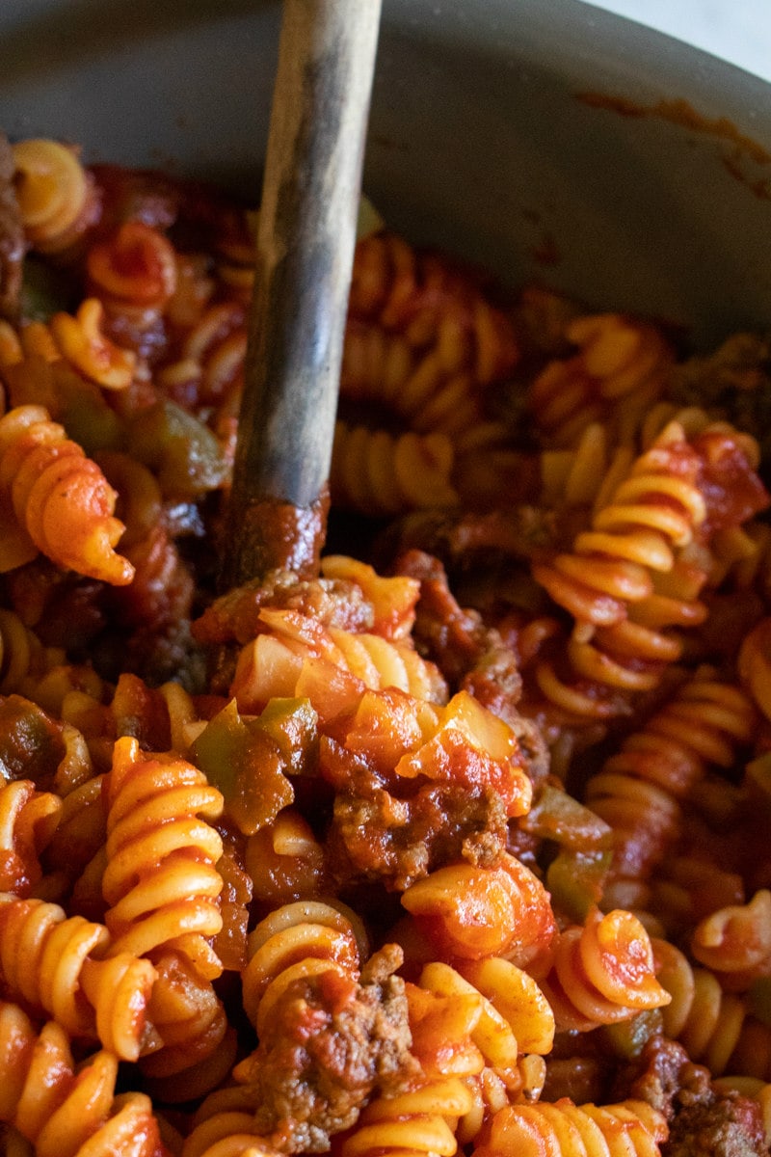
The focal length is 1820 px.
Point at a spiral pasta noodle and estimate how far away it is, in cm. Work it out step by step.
Position in the image: (162, 856)
Edge pixels: (132, 739), (203, 974)
Apparent span = √((203 − 132)² + (974 − 739)²) = 245 px
Physical span ≈ 3.5 cm
Distance from the camera = focal length × physical span ÷ apparent span = 1820 × 3.5 ÷ 245 = 26.0 cm
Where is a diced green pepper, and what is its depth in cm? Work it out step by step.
Position in the image: (256, 758)
Edge pixels: (225, 809), (294, 699)
Apparent span = √((294 − 225)² + (809 − 699)²) = 130 px
Physical span ≈ 2.0 cm
Distance from the camera = focal length × physical span ÷ apparent span = 1820 × 2.0 ÷ 130 = 28.0 cm
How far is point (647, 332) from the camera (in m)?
0.366
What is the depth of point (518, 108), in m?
0.342
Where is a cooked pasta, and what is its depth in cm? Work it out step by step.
Position in the image: (667, 768)
Edge pixels: (614, 873), (730, 683)
Apparent span = √((730 − 614)² + (873 − 683)²) = 223 px
Physical span ≈ 4.1 cm
Distance from the camera = focal length × physical span ÷ apparent span = 1820 × 4.1 ÷ 223 = 33.5 cm
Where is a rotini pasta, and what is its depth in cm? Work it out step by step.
Position in the image: (600, 376)
Edge pixels: (539, 421), (659, 334)
Apparent span = √((659 − 539)² + (421 − 334)²) = 148 px
Physical span ≈ 3.0 cm
Distance from the camera = focal length × physical span ÷ apparent span = 1820 × 3.0 ÷ 148 = 36.9 cm
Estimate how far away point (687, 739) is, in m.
0.337
